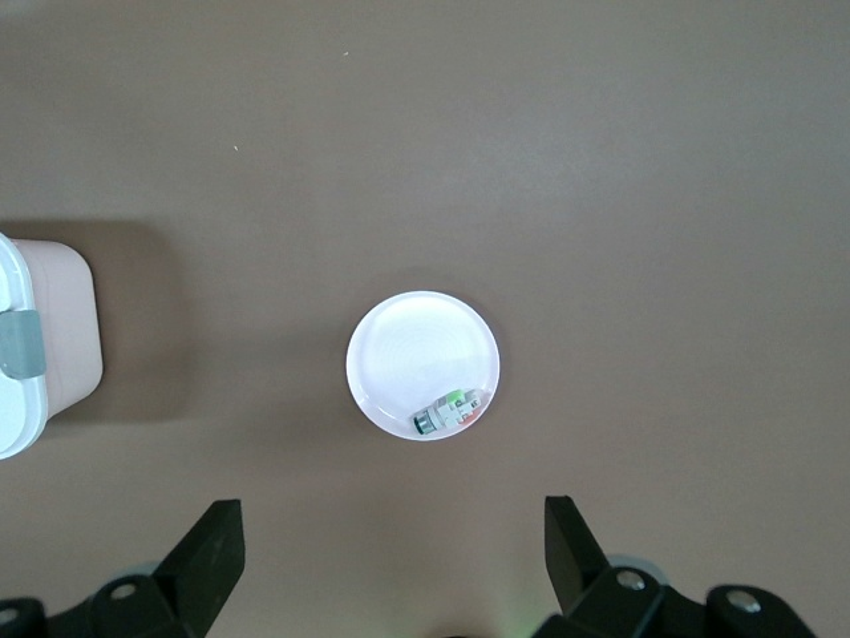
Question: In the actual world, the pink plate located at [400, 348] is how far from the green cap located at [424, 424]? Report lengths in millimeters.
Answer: Somewhere around 96mm.

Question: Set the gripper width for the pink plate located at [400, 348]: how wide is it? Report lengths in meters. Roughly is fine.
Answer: Best guess: 0.19m.

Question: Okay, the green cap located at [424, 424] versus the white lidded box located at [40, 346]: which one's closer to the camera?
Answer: Looks like the white lidded box.

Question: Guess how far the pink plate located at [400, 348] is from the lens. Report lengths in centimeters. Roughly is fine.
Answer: The camera is 63cm from the pink plate located at [400, 348].

